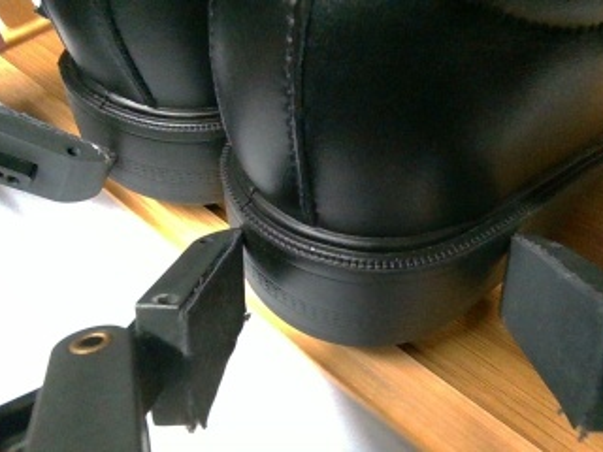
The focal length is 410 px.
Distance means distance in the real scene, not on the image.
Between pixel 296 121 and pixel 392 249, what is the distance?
0.102ft

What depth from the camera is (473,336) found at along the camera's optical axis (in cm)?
13.0

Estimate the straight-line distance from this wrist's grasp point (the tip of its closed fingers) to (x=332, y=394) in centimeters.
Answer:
5.3

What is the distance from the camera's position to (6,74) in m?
0.235

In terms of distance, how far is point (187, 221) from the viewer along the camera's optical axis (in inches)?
6.43

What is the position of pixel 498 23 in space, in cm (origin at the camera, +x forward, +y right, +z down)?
(6.2, 3.1, -3.2)

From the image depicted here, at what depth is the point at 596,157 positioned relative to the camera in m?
0.090

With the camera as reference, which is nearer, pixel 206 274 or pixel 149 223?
pixel 206 274

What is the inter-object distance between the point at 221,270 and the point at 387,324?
0.124 feet

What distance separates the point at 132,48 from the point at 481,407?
5.65 inches

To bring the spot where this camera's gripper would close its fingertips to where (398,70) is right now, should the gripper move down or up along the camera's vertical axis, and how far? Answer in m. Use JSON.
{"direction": "up", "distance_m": 0.032}

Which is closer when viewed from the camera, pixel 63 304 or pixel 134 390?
pixel 134 390

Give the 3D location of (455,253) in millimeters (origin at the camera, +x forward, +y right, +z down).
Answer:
(79, 30, 5)

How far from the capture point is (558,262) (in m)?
0.074

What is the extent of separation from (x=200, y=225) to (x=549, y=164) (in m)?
0.121

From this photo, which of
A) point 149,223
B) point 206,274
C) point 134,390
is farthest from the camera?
point 149,223

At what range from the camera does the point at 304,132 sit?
2.65 inches

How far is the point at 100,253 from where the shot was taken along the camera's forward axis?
176 millimetres

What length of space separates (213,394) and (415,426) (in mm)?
67

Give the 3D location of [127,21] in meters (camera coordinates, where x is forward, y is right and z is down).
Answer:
(0.111, -0.046, -0.054)

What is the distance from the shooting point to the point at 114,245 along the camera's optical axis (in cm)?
17.7

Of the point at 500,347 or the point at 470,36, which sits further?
the point at 500,347

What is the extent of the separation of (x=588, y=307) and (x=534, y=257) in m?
0.017

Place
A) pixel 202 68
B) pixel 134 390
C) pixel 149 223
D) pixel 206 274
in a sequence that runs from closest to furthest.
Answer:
pixel 134 390 → pixel 206 274 → pixel 202 68 → pixel 149 223

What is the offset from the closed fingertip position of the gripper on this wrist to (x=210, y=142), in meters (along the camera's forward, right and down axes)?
(0.024, -0.047, -0.034)

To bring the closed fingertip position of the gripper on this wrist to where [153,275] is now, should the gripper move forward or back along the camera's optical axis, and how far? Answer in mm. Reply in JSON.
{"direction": "forward", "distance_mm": 55}

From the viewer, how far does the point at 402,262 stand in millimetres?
78
